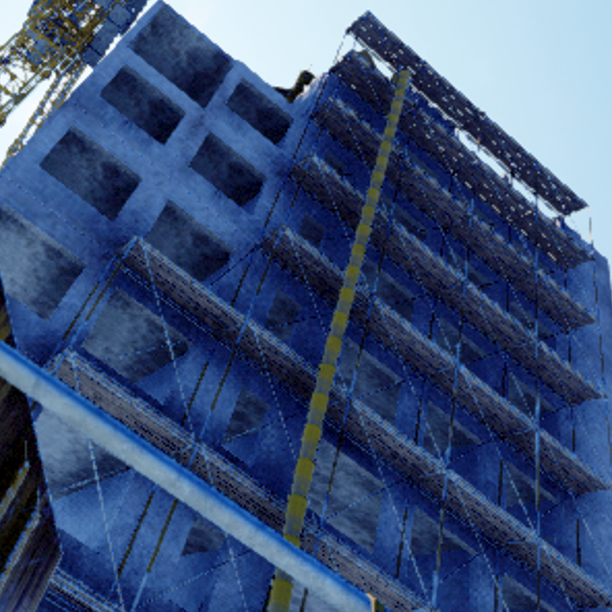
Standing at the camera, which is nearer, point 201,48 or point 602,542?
point 201,48

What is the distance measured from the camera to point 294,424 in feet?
70.6

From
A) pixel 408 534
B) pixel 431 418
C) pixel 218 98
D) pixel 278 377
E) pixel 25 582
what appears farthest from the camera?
pixel 431 418

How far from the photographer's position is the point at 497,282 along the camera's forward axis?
3202 cm

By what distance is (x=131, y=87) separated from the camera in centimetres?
2372

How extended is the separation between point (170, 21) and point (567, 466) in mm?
23011

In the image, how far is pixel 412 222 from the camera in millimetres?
30378

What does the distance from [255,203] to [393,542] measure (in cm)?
1170

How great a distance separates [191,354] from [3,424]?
18.4 metres

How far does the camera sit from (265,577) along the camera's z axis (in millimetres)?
19044

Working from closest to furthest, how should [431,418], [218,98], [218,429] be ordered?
[218,429] → [218,98] → [431,418]

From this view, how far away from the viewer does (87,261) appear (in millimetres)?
18565

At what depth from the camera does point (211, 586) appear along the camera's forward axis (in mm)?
18088

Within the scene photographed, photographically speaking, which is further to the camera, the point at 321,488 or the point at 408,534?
the point at 321,488

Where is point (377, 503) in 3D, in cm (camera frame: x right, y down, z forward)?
(221, 652, 2531)

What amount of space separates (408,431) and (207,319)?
8.71 m

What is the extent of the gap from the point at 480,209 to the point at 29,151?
2296 centimetres

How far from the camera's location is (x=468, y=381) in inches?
982

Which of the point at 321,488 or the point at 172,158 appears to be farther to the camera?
the point at 321,488

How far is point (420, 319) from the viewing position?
27.6 metres

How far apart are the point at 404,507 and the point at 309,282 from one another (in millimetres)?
7622

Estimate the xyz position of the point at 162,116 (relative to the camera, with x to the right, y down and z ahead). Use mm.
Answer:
(-5584, -7389, 24482)

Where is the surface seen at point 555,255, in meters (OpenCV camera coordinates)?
(12.28, -2.93, 36.03)
